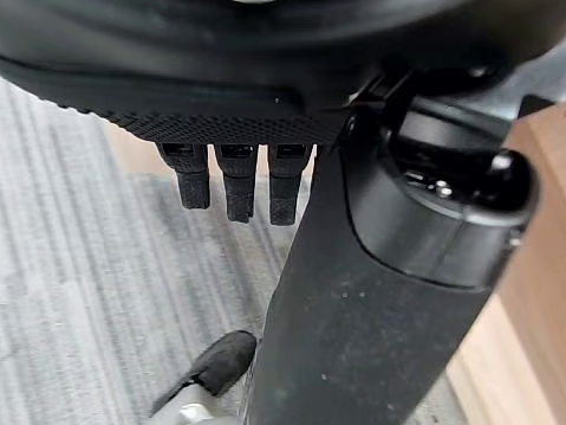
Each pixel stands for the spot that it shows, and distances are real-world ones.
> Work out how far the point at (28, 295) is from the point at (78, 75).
As the crow flies, the point at (28, 295) to the point at (78, 75) is 61.2 cm.
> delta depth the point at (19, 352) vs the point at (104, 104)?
Taking the point at (104, 104) as the reference, the point at (19, 352) is farther away by 45.5 cm.
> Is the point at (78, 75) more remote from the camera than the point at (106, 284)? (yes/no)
no
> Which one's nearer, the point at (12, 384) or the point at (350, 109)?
Of the point at (12, 384) and the point at (350, 109), the lower depth value goes to the point at (350, 109).
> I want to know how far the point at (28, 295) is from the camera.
The point at (28, 295) appears at a camera distance of 53.7 cm.
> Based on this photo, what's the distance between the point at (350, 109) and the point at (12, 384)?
The vector from the point at (350, 109) to the point at (12, 384) has a length of 64.7 cm.
